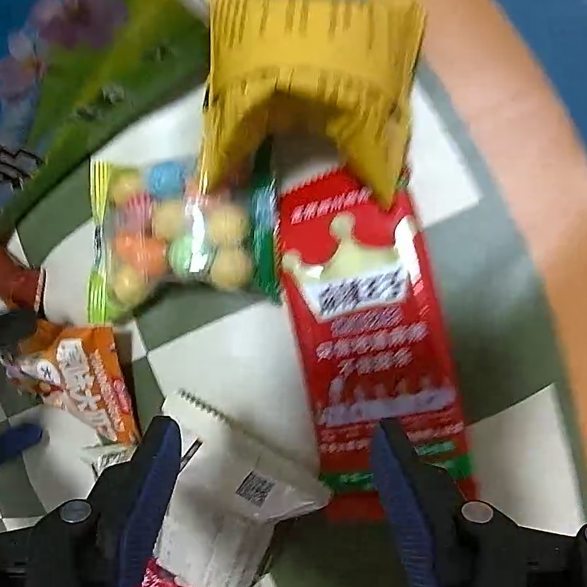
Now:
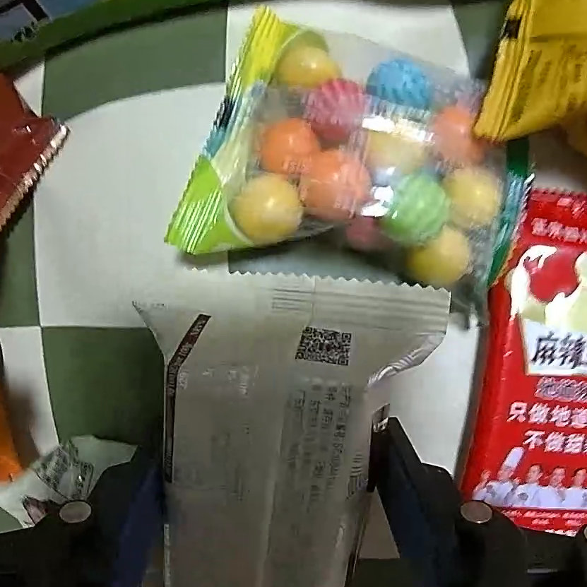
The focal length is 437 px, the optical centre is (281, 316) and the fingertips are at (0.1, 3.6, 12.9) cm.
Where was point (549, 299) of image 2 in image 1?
[320, 262]
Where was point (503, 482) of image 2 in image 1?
[336, 406]
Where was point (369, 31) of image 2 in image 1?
[155, 138]
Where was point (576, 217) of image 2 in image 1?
[325, 190]
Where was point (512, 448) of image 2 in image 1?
[332, 379]
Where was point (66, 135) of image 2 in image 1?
[44, 274]
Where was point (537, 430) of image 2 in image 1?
[347, 359]
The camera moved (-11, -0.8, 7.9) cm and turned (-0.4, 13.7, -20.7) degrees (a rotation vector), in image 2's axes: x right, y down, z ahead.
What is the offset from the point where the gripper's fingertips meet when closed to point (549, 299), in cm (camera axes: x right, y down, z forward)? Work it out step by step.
Same point in image 1: (320, 262)
Lens distortion: too large to triangulate
Depth by eye ~ 11.8 cm
Right of the camera ~ 8.4 cm
Down from the camera ~ -0.5 cm
Offset = (right, down, depth) - fingertips = (8.4, -0.5, 11.8) - (0.1, 3.6, 12.9) = (8.3, -4.1, -1.1) cm
Between the fingers? no
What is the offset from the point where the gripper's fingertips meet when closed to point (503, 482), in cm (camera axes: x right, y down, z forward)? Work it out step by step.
Same point in image 1: (336, 406)
Lens distortion: too large to triangulate
Depth by eye ~ 11.5 cm
Right of the camera ~ 6.8 cm
Down from the camera ~ 5.1 cm
Offset = (right, down, depth) - fingertips = (6.8, 5.1, 11.5) - (0.1, 3.6, 12.9) = (6.7, 1.5, -1.4) cm
Between the fingers? no
